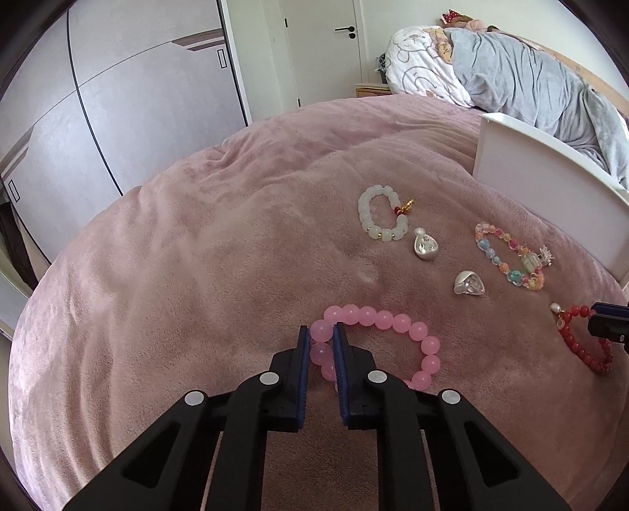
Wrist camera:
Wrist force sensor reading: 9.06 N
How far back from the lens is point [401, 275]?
16.5 centimeters

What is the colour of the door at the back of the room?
White

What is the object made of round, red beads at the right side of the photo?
It is a beaded bracelet.

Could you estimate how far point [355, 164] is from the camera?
26.2 centimeters

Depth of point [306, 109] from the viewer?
37.5 centimeters

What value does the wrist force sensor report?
The wrist force sensor reports 9.06 N.

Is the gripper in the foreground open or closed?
Slightly open

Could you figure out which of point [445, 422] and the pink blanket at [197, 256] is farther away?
the pink blanket at [197, 256]

